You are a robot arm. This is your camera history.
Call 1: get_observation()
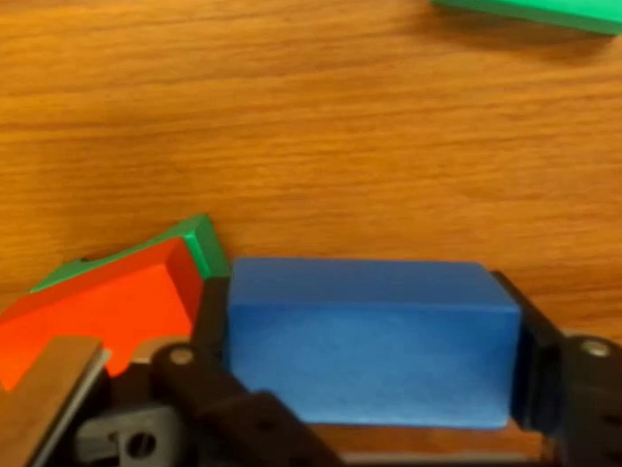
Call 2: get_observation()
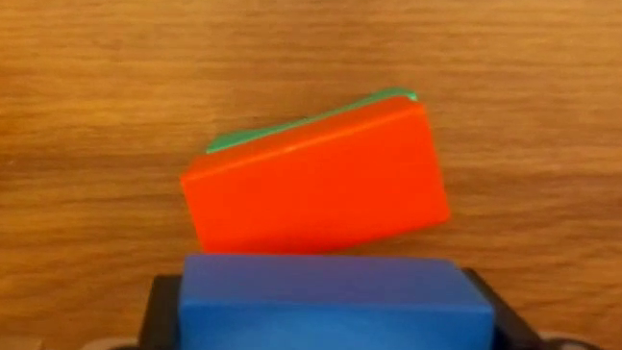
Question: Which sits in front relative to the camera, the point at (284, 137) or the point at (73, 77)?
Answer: the point at (284, 137)

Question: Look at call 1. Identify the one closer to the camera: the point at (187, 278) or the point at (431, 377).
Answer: the point at (431, 377)

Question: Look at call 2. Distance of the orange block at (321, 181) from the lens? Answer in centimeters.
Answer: 17.4 cm

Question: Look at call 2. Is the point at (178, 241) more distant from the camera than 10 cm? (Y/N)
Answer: Y

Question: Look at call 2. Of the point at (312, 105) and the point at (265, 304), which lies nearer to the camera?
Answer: the point at (265, 304)

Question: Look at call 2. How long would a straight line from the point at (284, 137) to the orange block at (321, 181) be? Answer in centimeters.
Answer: 1.8 cm

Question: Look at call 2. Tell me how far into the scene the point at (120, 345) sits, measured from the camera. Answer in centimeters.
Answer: 12.1 cm

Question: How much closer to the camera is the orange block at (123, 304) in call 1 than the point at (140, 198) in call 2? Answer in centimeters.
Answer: 5.7 cm

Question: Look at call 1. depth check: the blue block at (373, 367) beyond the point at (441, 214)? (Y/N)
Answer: N

